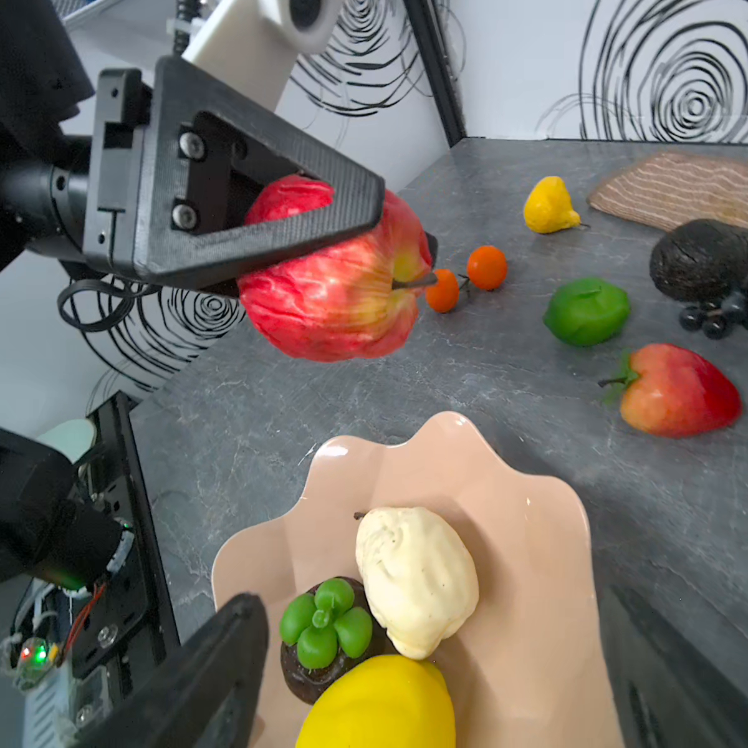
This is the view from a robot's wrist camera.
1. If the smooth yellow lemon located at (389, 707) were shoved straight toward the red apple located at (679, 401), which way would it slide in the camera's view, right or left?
right
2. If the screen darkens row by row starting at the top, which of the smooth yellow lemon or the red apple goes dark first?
the red apple
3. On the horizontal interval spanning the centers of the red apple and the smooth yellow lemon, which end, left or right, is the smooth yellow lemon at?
left
